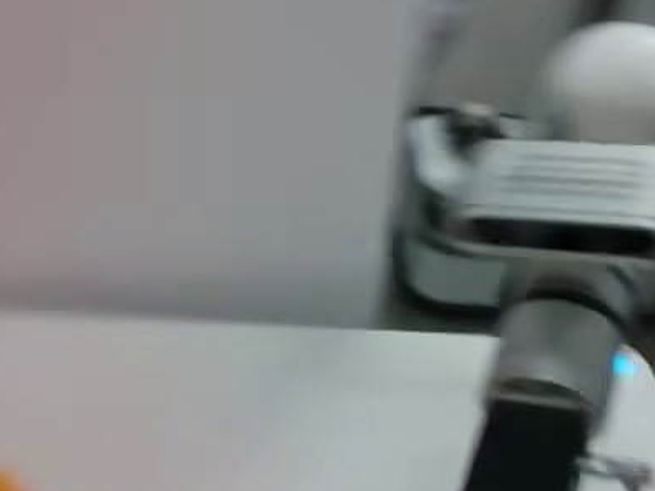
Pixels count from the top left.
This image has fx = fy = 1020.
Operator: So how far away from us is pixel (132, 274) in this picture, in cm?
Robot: I'd estimate 75.6 cm.
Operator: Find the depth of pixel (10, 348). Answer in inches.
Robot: Approximately 28.2 in.
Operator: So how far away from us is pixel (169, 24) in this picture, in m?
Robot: About 0.664 m from the camera.
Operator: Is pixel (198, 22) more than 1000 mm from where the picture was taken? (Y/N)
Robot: N
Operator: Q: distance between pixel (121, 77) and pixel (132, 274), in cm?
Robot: About 15.3 cm apart.
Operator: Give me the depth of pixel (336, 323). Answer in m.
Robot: I'd say 0.796 m.
